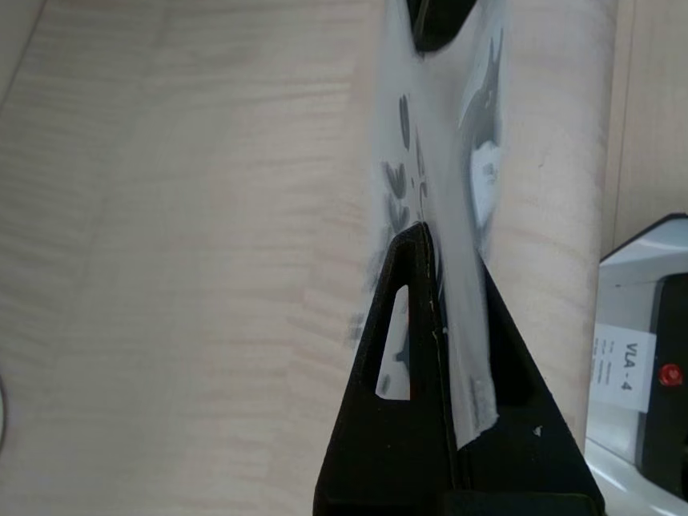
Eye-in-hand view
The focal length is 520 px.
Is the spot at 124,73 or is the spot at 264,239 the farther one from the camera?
spot at 124,73
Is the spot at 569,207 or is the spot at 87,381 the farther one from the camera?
spot at 87,381
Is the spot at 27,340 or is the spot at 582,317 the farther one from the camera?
spot at 27,340
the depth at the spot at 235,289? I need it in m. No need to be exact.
0.26
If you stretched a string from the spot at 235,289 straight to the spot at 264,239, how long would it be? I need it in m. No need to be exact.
0.03
